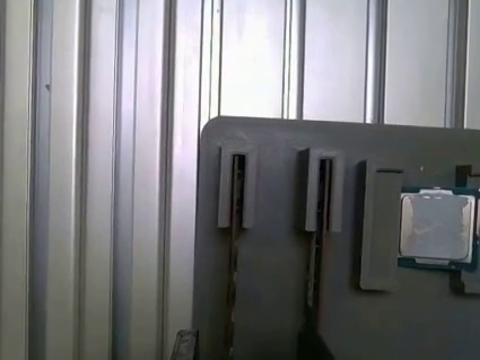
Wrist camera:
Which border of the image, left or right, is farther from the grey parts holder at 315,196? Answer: left
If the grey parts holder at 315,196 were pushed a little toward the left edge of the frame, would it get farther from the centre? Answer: no
